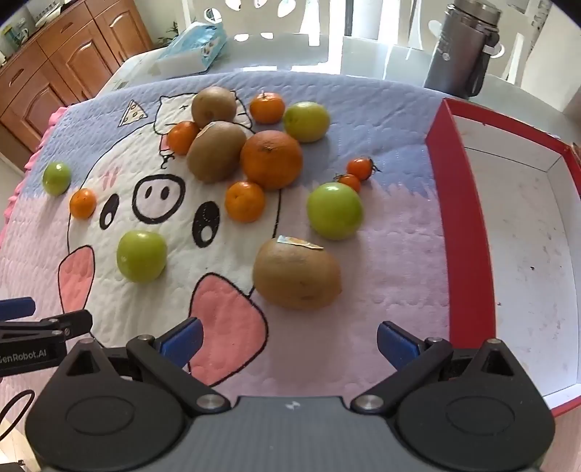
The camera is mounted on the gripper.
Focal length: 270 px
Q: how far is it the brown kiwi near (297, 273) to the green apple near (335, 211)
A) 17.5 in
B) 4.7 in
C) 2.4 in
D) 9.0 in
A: C
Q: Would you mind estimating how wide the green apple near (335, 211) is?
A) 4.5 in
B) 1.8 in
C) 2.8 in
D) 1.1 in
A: B
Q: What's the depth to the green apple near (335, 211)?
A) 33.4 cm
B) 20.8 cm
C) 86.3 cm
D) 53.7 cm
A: B
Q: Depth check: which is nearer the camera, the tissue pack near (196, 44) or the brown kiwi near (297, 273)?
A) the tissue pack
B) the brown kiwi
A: B
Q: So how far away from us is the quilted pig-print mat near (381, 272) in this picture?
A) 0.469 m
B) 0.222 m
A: B
